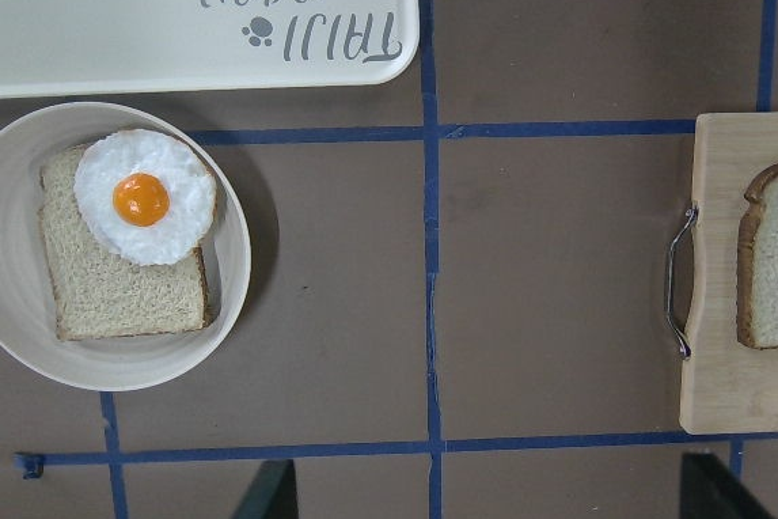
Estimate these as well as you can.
From the fingertips, the distance to the plate located at [122, 363] comes to 15.1 in.
